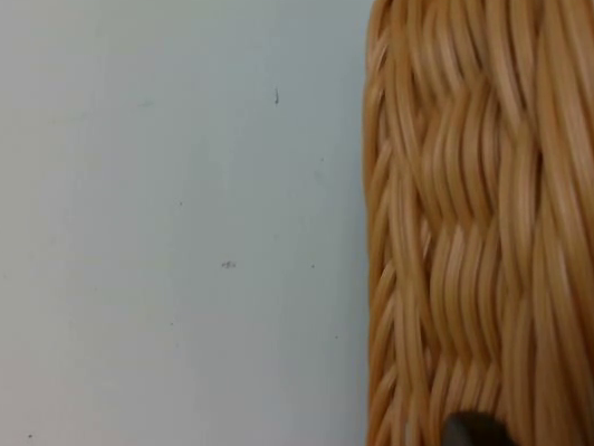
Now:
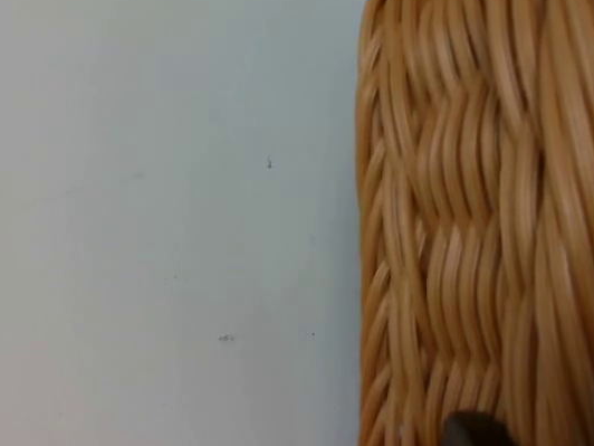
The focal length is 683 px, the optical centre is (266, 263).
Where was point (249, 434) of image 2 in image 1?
[247, 353]
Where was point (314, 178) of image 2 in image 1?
[317, 114]
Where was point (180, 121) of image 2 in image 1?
[188, 54]
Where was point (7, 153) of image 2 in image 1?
[23, 78]
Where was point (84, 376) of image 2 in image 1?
[93, 289]
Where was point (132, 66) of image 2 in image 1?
out of view
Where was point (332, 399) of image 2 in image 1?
[327, 326]
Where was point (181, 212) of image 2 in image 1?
[188, 142]
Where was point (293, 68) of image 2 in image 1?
[300, 6]
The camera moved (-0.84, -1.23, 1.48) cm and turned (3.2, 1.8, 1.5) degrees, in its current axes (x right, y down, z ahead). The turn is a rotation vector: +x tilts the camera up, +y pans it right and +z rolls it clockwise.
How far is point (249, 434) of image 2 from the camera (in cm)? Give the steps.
Same point in image 1: (247, 353)
Lens distortion: small
With the camera's turn undone = (247, 353) rotated by (-3.2, -1.8, -1.5) degrees = (228, 393)
Parallax in y = 393 − 434 = -41 px
Pixels from centre = 393 − 263 = 130 px
Depth = (focal length × move down − pixels from centre × move ahead) ÷ parallax = (683 × (-1.23) − 130 × 1.48) ÷ (-41) = (-840.09 − 192.4) ÷ (-41) = -1032.49 ÷ (-41) = 25.2 cm
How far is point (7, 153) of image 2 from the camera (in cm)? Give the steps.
Same point in image 1: (23, 78)
Lens distortion: small
With the camera's turn undone = (23, 78) rotated by (-3.2, -1.8, -1.5) degrees = (-2, 123)
Parallax in y = 123 − 153 = -30 px
Pixels from centre = 123 − 263 = -140 px
Depth = (focal length × move down − pixels from centre × move ahead) ÷ parallax = (683 × (-1.23) − (-140) × 1.48) ÷ (-30) = (-840.09 − (-207.2)) ÷ (-30) = -632.89 ÷ (-30) = 21.1 cm
